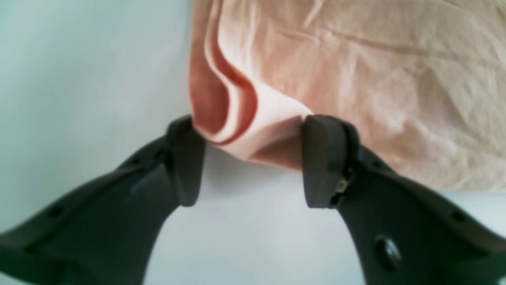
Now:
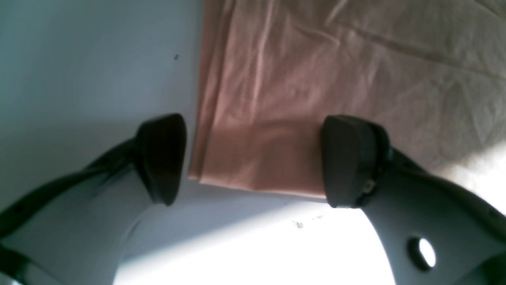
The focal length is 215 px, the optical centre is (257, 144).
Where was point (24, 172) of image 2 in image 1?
out of view
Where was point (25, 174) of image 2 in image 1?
out of view
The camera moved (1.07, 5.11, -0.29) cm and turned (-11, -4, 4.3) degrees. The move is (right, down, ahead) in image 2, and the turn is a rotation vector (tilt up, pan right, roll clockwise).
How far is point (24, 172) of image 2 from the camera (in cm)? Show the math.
Match in image 1: out of view, so can't triangulate
Estimated depth: about 12.5 cm
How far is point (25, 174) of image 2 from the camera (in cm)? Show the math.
Match in image 1: out of view, so can't triangulate
Estimated depth: about 12.5 cm
